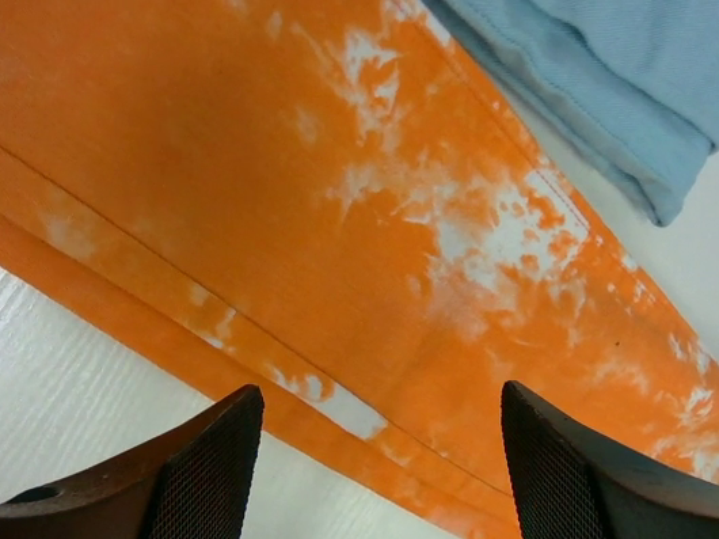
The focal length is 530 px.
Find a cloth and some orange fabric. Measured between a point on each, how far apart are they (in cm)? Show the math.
Cloth: at (647, 82), depth ≈ 24.9 cm
Orange fabric: at (290, 197), depth ≈ 21.0 cm
Difference in the image plane ≈ 17.4 cm
Depth difference = 24.9 - 21.0 = 3.9 cm
Total distance = sqrt(difference in the image plane^2 + depth difference^2) = sqrt(17.4^2 + 3.9^2) = 17.8 cm
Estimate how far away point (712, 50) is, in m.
0.262
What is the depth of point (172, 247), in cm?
19.3
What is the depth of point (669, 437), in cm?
35.9
